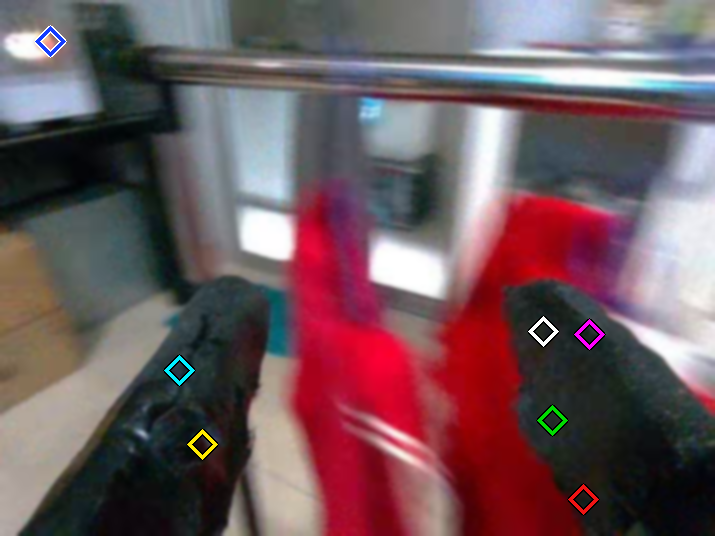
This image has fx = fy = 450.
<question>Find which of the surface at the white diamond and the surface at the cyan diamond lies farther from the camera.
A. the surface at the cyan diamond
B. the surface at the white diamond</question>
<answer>B</answer>
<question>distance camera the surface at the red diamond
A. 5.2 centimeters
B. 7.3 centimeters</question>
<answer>B</answer>
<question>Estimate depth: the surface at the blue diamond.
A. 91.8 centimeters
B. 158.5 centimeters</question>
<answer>A</answer>
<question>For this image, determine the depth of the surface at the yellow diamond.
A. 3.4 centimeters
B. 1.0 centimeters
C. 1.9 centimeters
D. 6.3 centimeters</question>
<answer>D</answer>
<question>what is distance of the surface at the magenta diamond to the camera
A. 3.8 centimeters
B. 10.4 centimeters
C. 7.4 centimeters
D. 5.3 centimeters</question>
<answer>C</answer>
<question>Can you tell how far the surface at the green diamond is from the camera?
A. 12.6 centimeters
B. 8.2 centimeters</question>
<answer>B</answer>
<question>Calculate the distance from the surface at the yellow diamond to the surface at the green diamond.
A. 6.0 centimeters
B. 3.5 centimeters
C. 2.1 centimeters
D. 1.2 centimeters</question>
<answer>A</answer>
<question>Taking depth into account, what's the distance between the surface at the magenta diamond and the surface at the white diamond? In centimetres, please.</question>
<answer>1.3 centimeters</answer>
